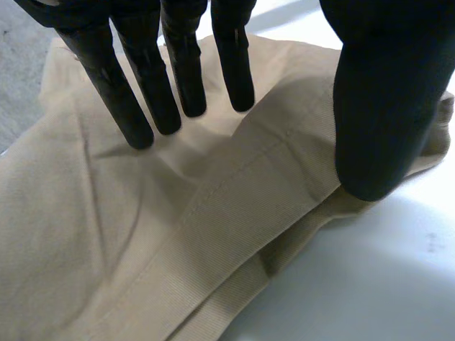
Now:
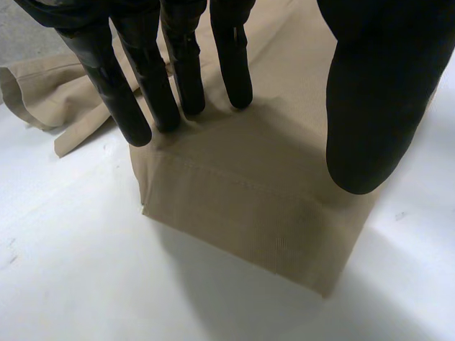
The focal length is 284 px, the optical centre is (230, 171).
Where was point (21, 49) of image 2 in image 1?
out of view
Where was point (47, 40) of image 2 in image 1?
out of view
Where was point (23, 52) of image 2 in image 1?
out of view
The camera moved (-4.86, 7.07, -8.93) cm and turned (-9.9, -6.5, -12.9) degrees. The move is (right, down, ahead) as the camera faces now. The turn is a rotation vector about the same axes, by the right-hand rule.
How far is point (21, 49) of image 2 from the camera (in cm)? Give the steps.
Match in image 1: out of view, so can't triangulate
Depth by eye: about 61.3 cm
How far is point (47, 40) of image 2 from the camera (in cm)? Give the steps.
Match in image 1: out of view, so can't triangulate
Depth by eye: about 63.0 cm
